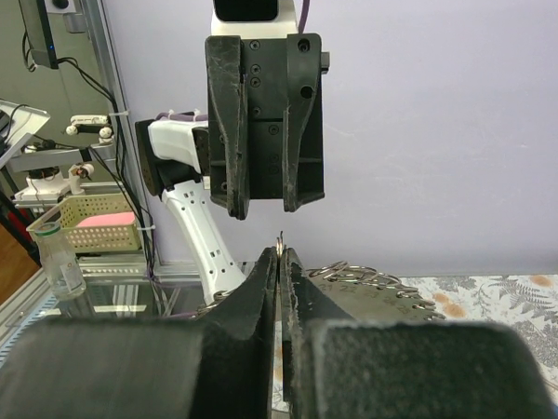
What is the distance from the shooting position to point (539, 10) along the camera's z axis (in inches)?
25.12

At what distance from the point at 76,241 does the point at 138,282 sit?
9.80 inches

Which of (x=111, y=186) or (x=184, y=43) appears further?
(x=111, y=186)

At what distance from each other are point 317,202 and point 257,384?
2.531 feet

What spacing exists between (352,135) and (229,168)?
61.6 centimetres

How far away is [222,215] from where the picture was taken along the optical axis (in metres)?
0.84

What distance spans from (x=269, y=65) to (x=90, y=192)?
1.32 meters

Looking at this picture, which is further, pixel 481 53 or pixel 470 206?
pixel 470 206

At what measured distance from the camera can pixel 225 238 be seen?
87.0 cm

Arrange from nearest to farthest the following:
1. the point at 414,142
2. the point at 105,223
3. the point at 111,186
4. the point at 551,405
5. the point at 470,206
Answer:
1. the point at 551,405
2. the point at 414,142
3. the point at 470,206
4. the point at 105,223
5. the point at 111,186

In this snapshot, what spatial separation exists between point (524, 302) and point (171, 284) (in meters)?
0.76

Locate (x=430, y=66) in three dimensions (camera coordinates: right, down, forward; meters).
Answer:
(0.288, -0.273, 0.687)

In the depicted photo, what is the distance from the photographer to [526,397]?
3.0 centimetres

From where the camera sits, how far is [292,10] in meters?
0.24

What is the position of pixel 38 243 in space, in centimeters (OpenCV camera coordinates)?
(-49.4, 7.0, 74.4)

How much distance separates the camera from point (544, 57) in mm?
670

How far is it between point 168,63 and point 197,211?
32.0cm

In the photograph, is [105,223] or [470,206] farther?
[105,223]

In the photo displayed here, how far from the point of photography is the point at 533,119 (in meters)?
0.72

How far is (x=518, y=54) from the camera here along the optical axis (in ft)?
2.20

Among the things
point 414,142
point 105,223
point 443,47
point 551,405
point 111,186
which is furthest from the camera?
point 111,186

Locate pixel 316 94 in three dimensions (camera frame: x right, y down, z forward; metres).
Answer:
(0.023, -0.071, 0.224)

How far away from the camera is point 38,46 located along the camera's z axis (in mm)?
563
